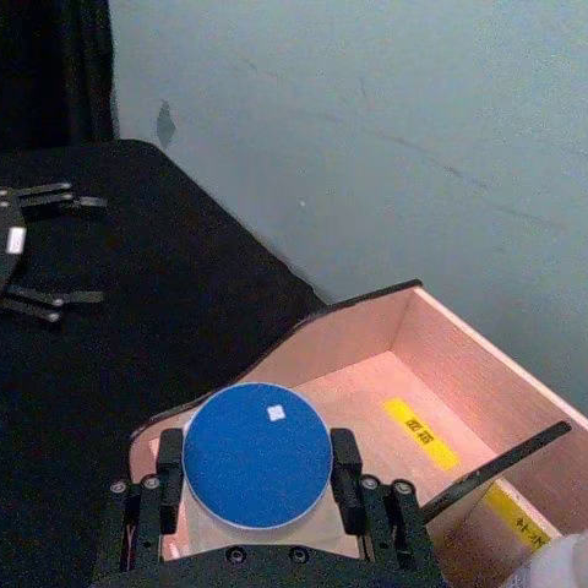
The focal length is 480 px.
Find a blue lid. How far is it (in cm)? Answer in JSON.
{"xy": [256, 455], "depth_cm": 15.0}
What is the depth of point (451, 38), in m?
0.310
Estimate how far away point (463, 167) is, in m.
0.330
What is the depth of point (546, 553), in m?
0.154
